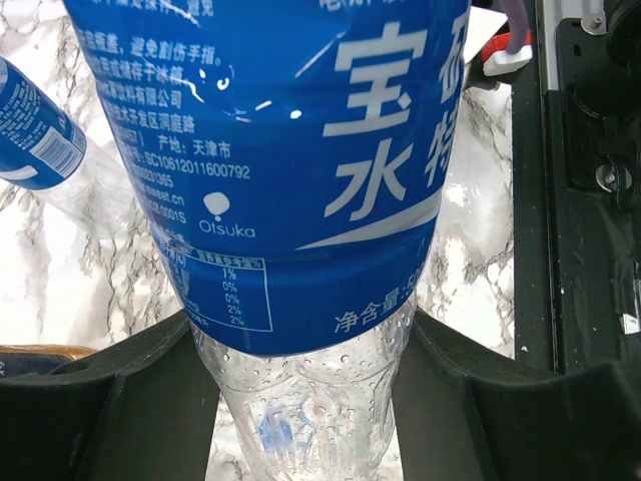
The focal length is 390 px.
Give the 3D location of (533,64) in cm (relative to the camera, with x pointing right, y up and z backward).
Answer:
(22.1, 19.0, -40.8)

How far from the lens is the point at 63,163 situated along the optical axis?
268 mm

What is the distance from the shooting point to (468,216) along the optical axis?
1.152 feet

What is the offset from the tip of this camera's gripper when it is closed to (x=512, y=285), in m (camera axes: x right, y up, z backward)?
(0.165, -0.015, -0.179)

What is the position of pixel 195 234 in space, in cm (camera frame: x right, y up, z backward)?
(-2.0, 0.2, -6.1)

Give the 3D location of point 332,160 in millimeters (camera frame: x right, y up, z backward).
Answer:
(1, 11, -52)

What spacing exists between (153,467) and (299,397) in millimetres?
34

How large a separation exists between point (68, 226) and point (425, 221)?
0.401 m

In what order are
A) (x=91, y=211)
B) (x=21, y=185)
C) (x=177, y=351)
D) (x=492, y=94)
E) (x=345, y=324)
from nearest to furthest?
(x=345, y=324)
(x=177, y=351)
(x=21, y=185)
(x=91, y=211)
(x=492, y=94)

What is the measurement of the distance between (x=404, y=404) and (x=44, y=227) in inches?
15.65

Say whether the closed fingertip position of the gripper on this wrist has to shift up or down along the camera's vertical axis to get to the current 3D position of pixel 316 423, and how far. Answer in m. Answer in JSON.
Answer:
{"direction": "down", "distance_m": 0.029}

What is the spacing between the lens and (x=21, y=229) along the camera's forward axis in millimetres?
375

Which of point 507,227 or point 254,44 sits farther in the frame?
point 507,227

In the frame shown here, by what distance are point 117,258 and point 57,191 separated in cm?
9.1

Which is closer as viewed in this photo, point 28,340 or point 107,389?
point 107,389

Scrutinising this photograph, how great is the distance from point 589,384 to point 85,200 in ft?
1.151

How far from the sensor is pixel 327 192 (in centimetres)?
5.5

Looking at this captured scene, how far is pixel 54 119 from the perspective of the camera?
255 mm

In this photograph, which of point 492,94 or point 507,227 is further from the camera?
point 492,94

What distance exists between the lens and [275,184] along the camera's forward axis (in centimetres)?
5.3

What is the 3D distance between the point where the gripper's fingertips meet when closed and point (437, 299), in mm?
208

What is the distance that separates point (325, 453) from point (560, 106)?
0.406m

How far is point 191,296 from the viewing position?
7.2cm

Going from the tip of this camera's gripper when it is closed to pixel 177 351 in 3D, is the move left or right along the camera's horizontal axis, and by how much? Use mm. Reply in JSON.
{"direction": "left", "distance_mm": 29}

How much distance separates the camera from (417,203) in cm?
6.5

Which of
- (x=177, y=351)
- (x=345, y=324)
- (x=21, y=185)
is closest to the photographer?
(x=345, y=324)

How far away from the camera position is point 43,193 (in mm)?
282
